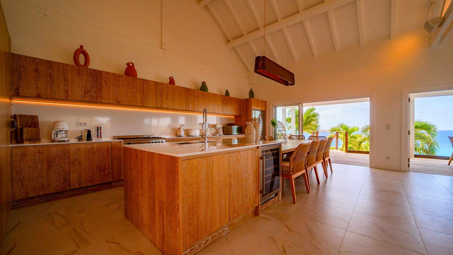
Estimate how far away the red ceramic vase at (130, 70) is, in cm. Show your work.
Edges: (130, 61), (130, 76)
Real size: about 30.4 cm
Size in pixels = 76 - 61 = 15 px
Focal length: about 170 px
Distance from the camera = focal length * real size / size in pixels = 170 * 30.4 / 15 = 344.5 cm
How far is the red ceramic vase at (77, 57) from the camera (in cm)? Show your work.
Edges: (81, 45), (81, 66)
Real size: about 38.2 cm
Size in pixels = 66 - 45 = 21 px
Distance from the camera = focal length * real size / size in pixels = 170 * 38.2 / 21 = 309.2 cm
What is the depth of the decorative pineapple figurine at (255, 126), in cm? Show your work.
Edges: (255, 117), (259, 141)
Real size: about 35.5 cm
Size in pixels = sqrt((259 - 255)^2 + (141 - 117)^2) = 24 px
Distance from the camera = focal length * real size / size in pixels = 170 * 35.5 / 24 = 251.5 cm
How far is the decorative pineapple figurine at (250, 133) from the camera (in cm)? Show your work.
Edges: (250, 121), (250, 142)
Real size: about 28.4 cm
Size in pixels = 142 - 121 = 21 px
Distance from the camera = focal length * real size / size in pixels = 170 * 28.4 / 21 = 229.9 cm
